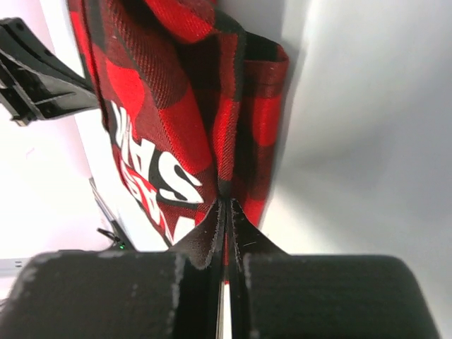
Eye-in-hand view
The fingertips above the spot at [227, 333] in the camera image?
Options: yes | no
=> yes
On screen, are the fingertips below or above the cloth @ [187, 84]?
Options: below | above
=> below
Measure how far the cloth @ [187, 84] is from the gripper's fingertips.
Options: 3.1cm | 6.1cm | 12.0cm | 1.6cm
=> 6.1cm
